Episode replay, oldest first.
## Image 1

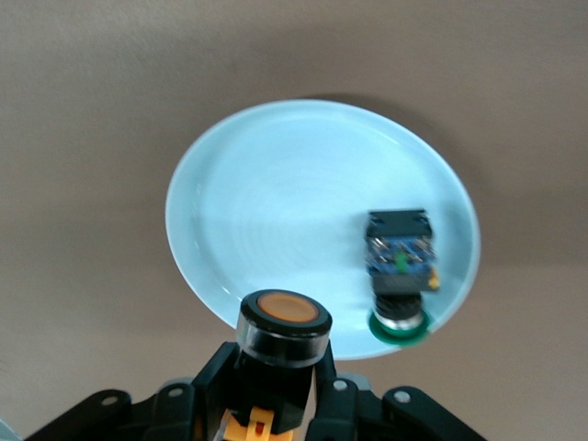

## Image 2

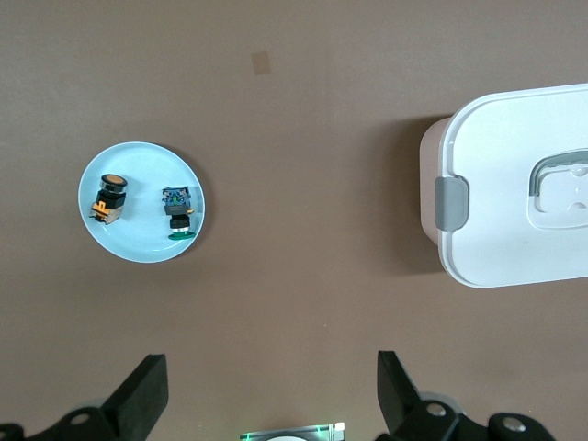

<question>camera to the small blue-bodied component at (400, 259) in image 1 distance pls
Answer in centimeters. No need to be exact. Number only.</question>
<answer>19</answer>
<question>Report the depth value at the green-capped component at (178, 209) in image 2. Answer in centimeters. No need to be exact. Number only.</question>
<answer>52</answer>
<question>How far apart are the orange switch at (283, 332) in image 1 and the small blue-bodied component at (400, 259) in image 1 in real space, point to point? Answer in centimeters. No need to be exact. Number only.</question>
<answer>9</answer>
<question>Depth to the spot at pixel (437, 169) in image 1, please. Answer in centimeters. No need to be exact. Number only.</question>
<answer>18</answer>
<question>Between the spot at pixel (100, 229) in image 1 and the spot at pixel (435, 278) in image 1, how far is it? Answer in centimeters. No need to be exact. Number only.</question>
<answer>23</answer>
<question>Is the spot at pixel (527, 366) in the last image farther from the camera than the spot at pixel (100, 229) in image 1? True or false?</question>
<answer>True</answer>
